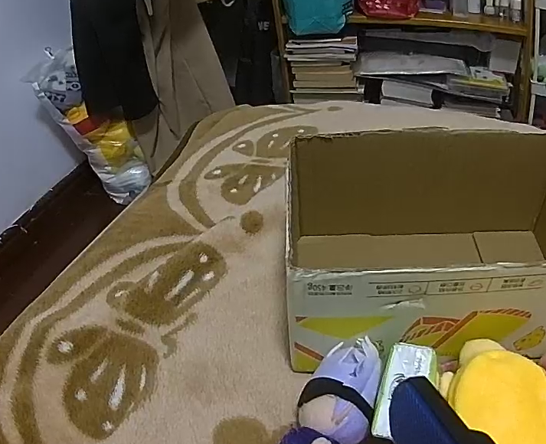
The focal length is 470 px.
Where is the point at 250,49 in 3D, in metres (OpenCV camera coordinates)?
(-0.053, -0.493, 1.291)

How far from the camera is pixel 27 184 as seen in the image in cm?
119.7

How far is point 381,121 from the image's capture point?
2.136 ft

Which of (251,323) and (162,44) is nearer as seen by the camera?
(251,323)

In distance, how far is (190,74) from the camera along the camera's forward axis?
1.219 m

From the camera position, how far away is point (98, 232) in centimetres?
135.0

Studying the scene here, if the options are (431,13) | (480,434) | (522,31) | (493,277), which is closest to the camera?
(480,434)

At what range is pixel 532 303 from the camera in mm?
278

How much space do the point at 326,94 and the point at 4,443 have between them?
117.8 cm

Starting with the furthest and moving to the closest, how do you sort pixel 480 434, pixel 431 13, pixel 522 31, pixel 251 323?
pixel 431 13 → pixel 522 31 → pixel 251 323 → pixel 480 434

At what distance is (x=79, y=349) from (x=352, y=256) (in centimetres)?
25.0

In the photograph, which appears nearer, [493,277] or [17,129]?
[493,277]

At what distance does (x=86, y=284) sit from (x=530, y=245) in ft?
1.442

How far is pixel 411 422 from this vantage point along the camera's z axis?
97 millimetres

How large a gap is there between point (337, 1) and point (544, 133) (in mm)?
900

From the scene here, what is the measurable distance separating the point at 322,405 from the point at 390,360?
0.153ft

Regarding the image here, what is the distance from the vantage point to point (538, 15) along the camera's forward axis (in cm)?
98.0

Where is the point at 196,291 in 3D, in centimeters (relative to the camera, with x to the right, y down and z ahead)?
(-6.7, 6.1, 40.9)

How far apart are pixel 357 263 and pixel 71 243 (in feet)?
3.625

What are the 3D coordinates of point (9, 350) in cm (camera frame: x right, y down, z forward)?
(-23.9, 11.8, 37.4)

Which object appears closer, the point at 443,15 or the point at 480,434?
the point at 480,434

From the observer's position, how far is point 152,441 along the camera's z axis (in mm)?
294

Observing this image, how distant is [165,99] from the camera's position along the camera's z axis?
123.3 cm
